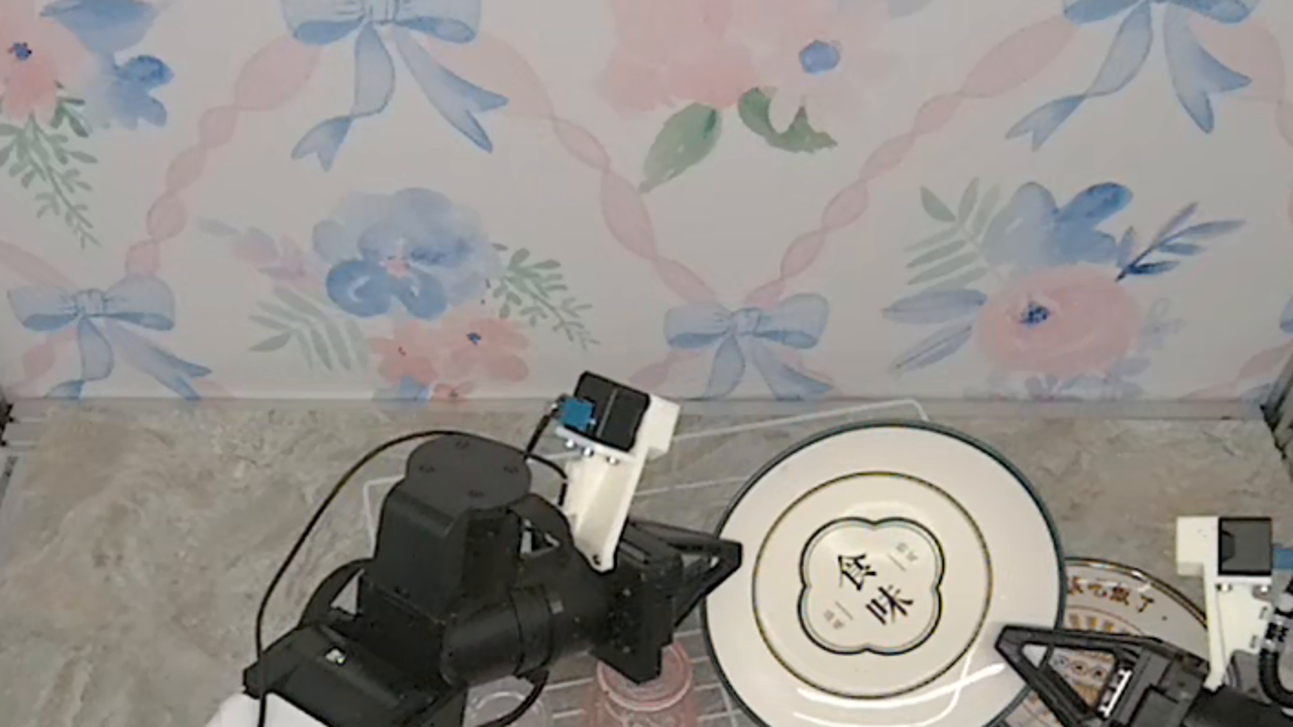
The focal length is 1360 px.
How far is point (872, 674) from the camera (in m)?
0.777
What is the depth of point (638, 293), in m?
1.172
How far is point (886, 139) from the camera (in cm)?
106.0
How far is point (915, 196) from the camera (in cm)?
110.3
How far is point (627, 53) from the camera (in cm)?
100.3
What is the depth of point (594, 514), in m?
0.684
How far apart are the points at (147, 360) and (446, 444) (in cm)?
69.0
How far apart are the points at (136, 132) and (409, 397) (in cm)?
33.4
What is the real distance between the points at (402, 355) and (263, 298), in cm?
13.1
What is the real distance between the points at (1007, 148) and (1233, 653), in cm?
50.5
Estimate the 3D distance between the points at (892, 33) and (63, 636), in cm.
77.9
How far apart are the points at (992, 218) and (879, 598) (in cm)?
49.2
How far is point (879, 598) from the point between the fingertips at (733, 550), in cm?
8.9
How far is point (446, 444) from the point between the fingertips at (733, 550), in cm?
20.4
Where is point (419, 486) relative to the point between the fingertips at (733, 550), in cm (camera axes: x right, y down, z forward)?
-15.8, -2.8, -16.0
